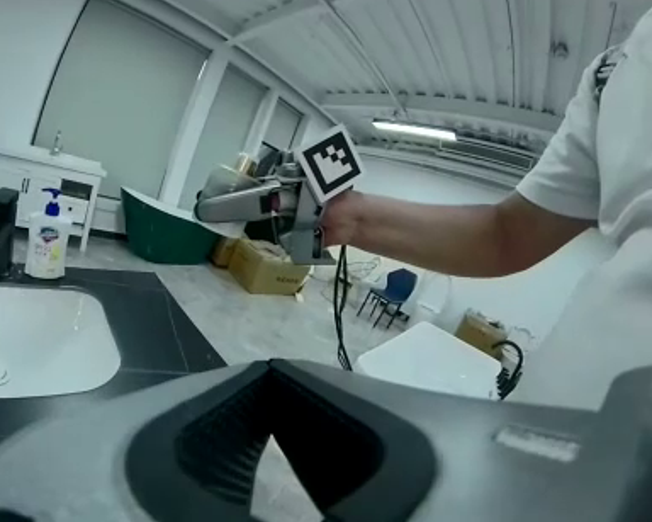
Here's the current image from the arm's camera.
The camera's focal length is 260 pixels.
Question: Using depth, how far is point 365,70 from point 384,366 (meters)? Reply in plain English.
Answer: 3.17 m or so.

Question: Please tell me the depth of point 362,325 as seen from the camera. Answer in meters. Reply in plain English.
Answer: The camera is 3.40 m from point 362,325.

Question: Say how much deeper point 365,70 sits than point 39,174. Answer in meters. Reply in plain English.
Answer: It's 1.54 m farther away.

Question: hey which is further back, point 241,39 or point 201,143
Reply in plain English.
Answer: Point 201,143 is farther.

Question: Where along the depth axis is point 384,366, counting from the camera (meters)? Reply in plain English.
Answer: I'd say 1.29 m.

